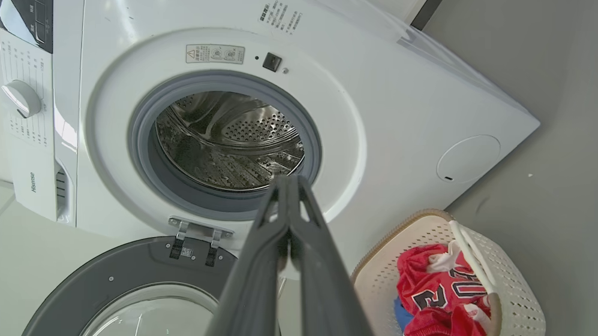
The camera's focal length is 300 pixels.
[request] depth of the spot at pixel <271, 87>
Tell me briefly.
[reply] The camera is separated from the spot at pixel <271, 87> by 451 mm.
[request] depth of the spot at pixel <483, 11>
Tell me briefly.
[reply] The camera is separated from the spot at pixel <483, 11> by 752 mm.
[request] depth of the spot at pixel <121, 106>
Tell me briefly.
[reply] The camera is separated from the spot at pixel <121, 106> by 445 mm.
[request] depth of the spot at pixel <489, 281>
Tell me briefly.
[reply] The camera is separated from the spot at pixel <489, 281> by 382 mm.
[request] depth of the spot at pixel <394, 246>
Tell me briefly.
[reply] The camera is separated from the spot at pixel <394, 246> by 601 mm.
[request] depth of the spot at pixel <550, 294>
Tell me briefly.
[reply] The camera is separated from the spot at pixel <550, 294> by 450 mm.
